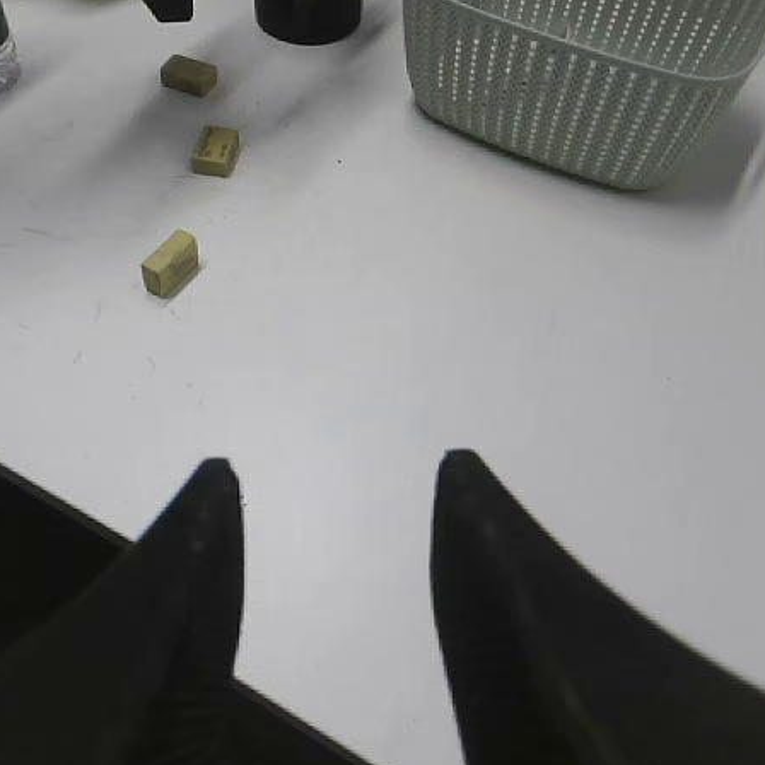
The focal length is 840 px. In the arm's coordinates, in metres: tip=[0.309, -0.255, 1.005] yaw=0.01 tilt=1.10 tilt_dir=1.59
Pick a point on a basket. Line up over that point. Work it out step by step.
Basket: pixel (598, 74)
Where the gripper would land: below the image
Gap right in the image ≈ 0.139 m
Gap up in the image ≈ 0.334 m
Image right, in the arm's axes = (cos(yaw), sin(yaw)) = (cos(0.01), sin(0.01)) = (1.000, 0.010)
Image up, in the arm's axes = (-sin(yaw), cos(yaw)) = (-0.010, 1.000)
Move = gap right × image right + gap up × image up = 0.139 × (1.000, 0.010) + 0.334 × (-0.010, 1.000) = (0.136, 0.335) m
New position = tip + move = (0.309, -0.255) + (0.136, 0.335) = (0.445, 0.080) m
Length of the move = √(0.136² + 0.335²) = 0.362 m
Lined up before moving (within 0.02 m)? 0.362 ≥ 0.02, so no
